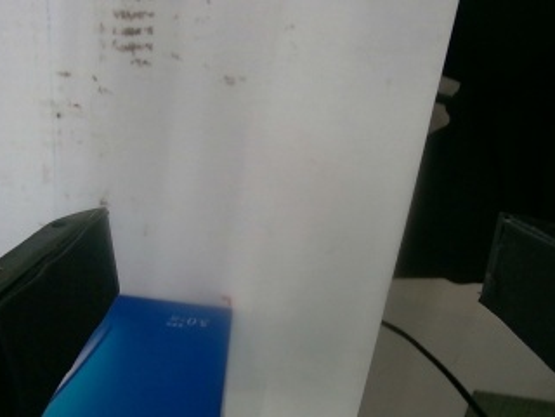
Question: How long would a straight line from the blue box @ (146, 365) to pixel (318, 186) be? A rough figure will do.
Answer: 19 centimeters

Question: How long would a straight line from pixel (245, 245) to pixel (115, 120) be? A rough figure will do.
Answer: 15 centimeters

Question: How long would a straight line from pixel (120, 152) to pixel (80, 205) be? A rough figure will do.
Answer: 6 centimeters

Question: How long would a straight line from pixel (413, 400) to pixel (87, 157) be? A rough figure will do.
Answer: 132 centimeters

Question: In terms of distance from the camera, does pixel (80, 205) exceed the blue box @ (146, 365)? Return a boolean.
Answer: True

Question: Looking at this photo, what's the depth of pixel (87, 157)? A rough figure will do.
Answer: 30 centimeters

